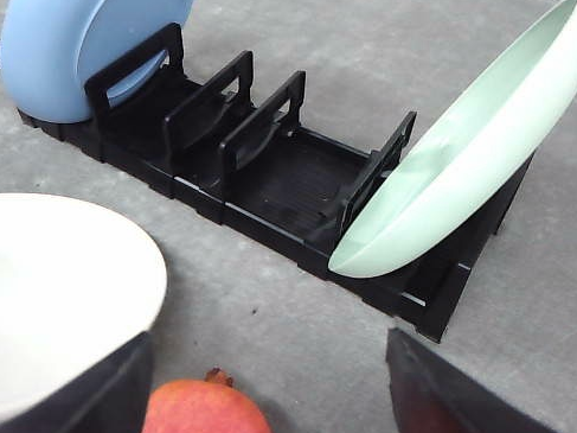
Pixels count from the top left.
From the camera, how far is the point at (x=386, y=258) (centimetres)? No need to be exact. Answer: approximately 26 cm
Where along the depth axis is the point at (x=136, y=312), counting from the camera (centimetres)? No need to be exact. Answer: approximately 33 cm
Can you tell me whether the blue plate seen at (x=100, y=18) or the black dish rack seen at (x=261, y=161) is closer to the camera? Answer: the blue plate
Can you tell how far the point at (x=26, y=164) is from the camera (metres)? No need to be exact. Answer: approximately 0.44 m
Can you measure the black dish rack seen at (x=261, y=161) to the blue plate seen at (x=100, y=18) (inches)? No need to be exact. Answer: approximately 6 in
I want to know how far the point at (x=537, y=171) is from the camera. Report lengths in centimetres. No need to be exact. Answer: approximately 45 cm
